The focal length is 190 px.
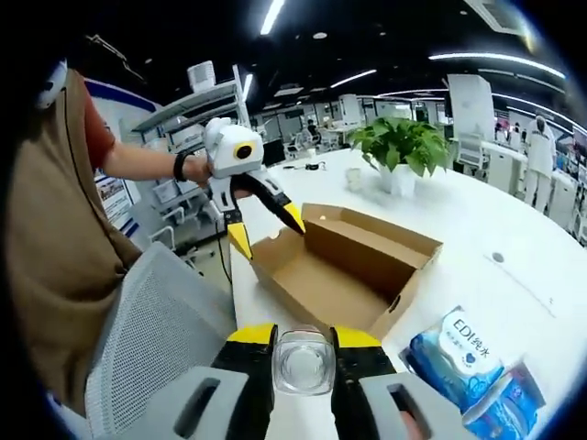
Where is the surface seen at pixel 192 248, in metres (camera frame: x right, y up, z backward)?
(-1.370, -0.155, -2.108)

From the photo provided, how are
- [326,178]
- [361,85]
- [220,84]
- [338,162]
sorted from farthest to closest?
[361,85], [220,84], [338,162], [326,178]

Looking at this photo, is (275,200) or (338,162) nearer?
(275,200)

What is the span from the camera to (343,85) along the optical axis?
4725 millimetres

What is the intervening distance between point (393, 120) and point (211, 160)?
0.540 meters

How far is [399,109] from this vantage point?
4.623 metres

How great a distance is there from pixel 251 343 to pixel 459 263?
0.453m

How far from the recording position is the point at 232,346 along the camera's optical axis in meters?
0.071

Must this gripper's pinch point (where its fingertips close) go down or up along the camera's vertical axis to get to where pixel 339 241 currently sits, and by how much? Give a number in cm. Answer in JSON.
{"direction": "up", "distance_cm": 4.5}

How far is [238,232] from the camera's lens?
0.741ft

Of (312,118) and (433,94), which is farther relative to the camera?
(312,118)

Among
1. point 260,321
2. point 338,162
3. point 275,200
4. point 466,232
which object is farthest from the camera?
point 338,162

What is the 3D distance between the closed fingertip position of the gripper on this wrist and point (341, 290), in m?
0.247

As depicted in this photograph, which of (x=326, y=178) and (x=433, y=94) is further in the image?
(x=433, y=94)

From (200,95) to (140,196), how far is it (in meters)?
1.288

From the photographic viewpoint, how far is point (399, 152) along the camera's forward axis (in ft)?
1.719

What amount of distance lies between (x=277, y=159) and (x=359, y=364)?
9.114 ft

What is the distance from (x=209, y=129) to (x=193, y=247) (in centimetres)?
233.2

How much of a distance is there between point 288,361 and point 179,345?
0.232 m

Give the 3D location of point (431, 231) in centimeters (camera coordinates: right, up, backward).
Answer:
(34.9, 1.3, -44.8)

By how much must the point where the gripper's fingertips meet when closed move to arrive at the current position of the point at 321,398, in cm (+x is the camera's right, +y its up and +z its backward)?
(1.3, -16.8, -7.0)

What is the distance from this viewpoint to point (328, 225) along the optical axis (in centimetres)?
46.7

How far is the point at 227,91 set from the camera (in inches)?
67.13

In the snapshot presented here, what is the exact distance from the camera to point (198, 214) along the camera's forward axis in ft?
7.281

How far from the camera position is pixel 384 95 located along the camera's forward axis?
4.578m

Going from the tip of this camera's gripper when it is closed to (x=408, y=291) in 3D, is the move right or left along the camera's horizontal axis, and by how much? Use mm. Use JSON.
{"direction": "right", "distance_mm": 137}

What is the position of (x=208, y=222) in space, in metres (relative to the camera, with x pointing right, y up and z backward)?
(-1.250, 0.185, -2.341)
